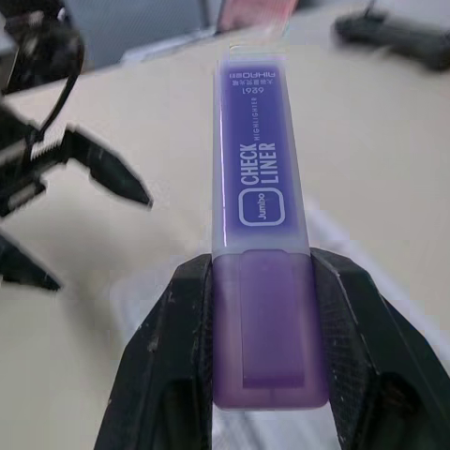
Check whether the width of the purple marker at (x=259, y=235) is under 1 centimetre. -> Nope.
